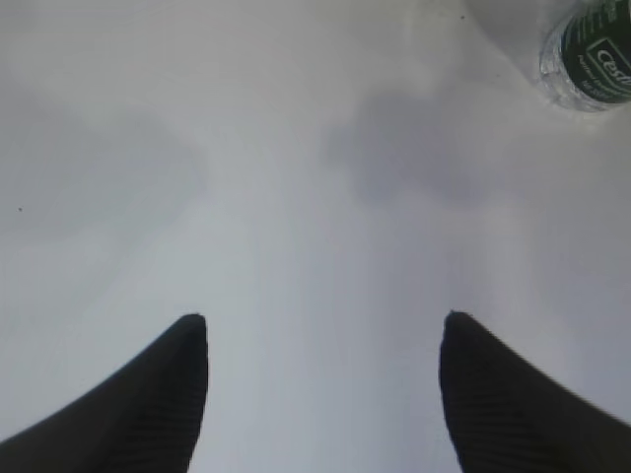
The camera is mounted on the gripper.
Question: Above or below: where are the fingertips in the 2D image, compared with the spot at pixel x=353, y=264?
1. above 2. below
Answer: 2.

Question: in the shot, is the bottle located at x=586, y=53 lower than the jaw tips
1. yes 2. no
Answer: 2.

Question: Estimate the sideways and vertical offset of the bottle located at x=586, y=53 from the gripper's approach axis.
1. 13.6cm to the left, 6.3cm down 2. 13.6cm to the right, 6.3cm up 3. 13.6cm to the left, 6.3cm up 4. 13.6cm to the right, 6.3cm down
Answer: 2.

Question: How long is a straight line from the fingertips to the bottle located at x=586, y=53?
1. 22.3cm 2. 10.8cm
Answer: 1.

